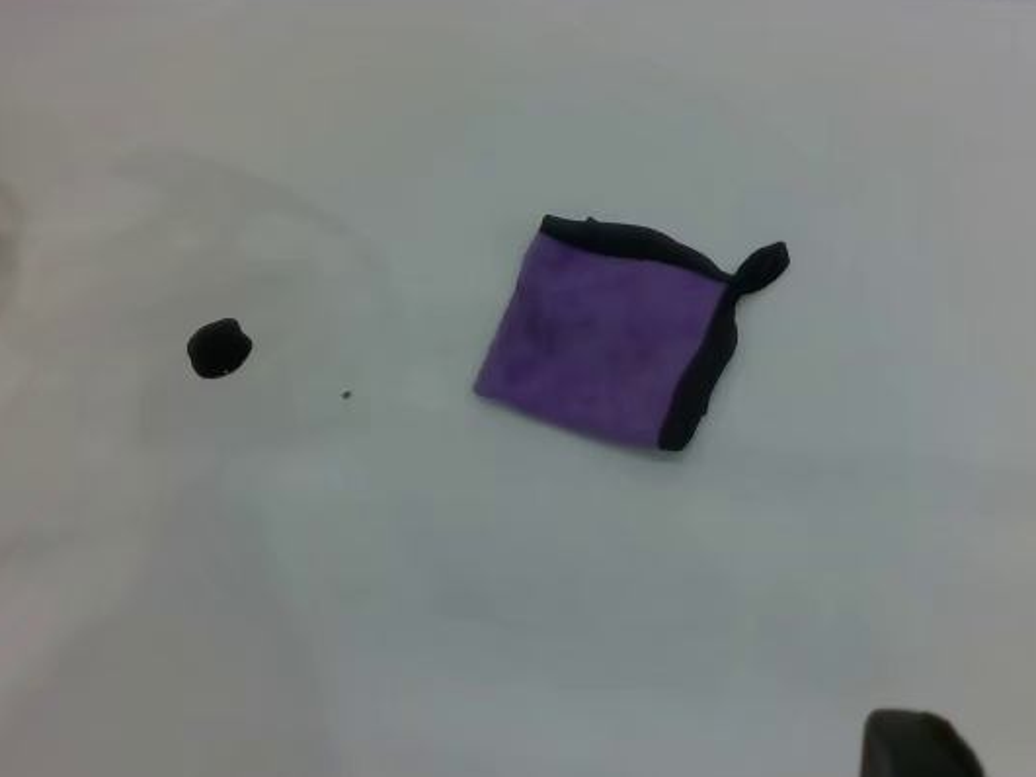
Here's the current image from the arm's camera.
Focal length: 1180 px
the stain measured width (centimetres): 3.2
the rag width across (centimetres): 11.9
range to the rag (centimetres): 58.9
